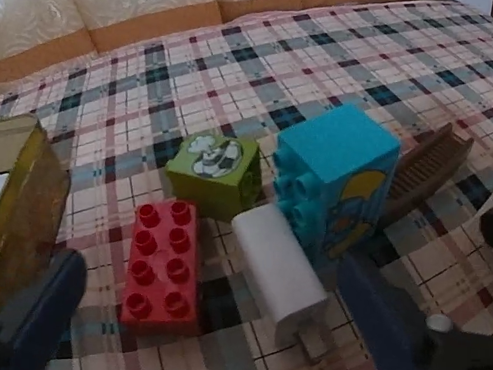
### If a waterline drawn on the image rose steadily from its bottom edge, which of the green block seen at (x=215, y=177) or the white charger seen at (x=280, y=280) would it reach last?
the green block

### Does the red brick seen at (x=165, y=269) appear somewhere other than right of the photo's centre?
yes

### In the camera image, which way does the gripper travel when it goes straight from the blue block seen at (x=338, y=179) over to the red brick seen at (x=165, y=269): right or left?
left

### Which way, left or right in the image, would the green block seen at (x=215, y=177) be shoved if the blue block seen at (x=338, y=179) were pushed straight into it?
left

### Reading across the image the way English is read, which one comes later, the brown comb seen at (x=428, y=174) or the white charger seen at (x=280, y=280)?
the brown comb

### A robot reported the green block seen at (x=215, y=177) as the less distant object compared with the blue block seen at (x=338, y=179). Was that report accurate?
no

